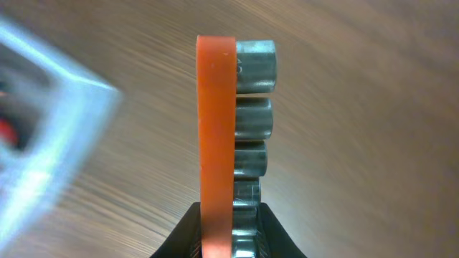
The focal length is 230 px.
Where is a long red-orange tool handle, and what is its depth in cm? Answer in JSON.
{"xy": [216, 47], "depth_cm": 6.5}
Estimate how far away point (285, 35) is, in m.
0.252
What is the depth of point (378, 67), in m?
0.261
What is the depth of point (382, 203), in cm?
28.1
